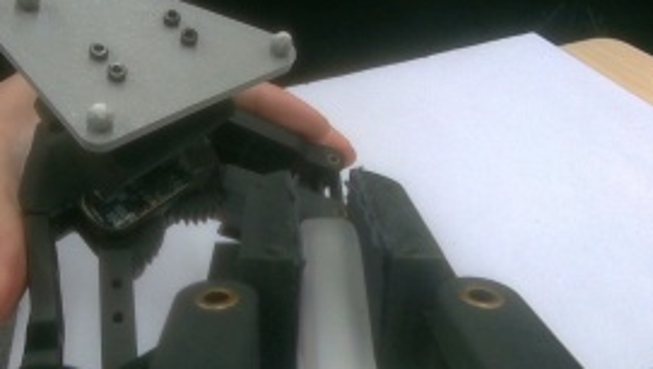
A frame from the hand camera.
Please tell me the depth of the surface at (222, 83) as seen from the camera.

0.14 metres.

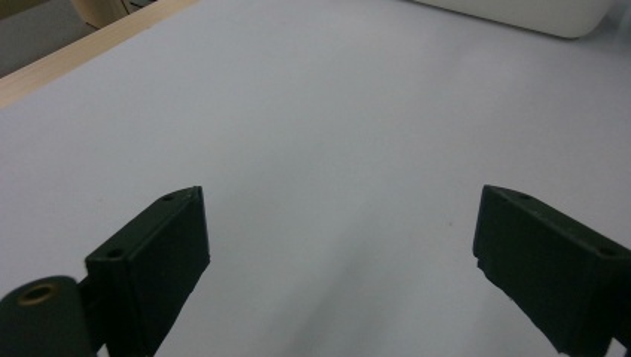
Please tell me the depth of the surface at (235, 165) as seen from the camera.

0.23 metres.

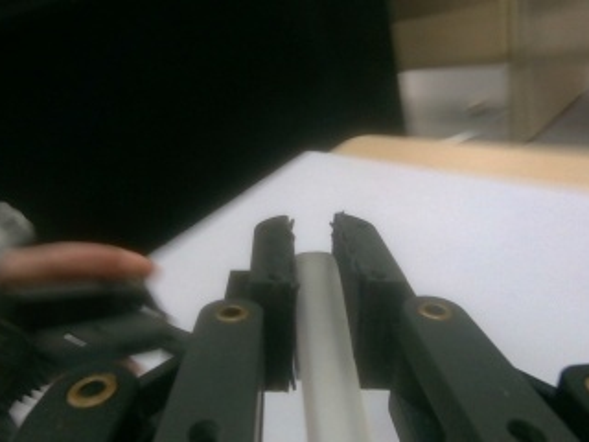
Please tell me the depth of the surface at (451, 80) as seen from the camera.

2.52 metres.

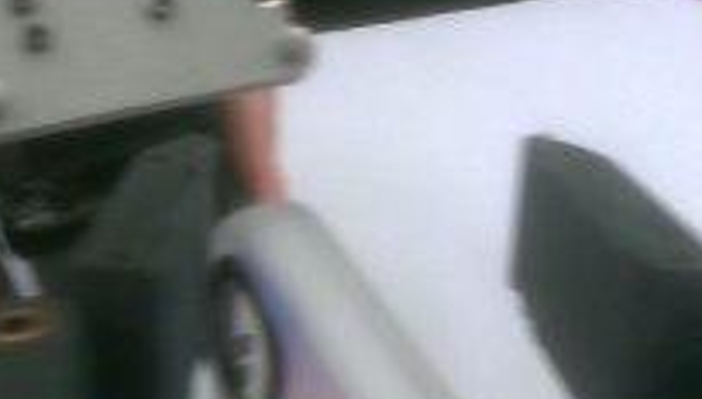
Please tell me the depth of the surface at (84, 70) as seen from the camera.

0.12 metres.

